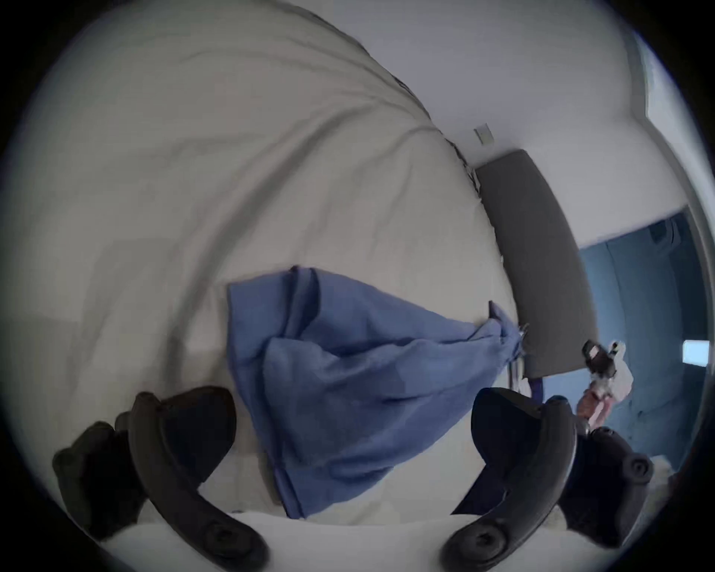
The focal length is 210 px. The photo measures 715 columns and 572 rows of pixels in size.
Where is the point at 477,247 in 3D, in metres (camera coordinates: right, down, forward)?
(0.323, -0.107, 0.510)

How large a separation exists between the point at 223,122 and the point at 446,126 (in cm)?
141.1

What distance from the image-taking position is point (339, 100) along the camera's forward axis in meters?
0.193

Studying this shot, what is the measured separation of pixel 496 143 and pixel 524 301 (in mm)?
1089

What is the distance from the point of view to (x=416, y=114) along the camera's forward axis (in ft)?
1.796

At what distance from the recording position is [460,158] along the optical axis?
3.917 feet

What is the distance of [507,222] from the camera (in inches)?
42.21

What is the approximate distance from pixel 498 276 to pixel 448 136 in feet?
3.227

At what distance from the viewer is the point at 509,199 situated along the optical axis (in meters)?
1.066

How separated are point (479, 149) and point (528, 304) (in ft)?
3.571

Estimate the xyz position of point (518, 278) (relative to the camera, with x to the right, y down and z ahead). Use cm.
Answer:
(91.7, -4.7, 98.8)

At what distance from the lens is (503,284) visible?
0.778 metres

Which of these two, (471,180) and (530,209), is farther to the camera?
(471,180)

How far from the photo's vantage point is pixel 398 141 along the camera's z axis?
11.59 inches

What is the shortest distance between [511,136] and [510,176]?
311 mm

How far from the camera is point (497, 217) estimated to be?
3.686 feet

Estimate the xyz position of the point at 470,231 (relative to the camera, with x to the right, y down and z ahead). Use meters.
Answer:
(0.304, -0.150, 0.506)

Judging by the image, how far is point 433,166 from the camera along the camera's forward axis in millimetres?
417

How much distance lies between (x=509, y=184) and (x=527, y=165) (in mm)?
216
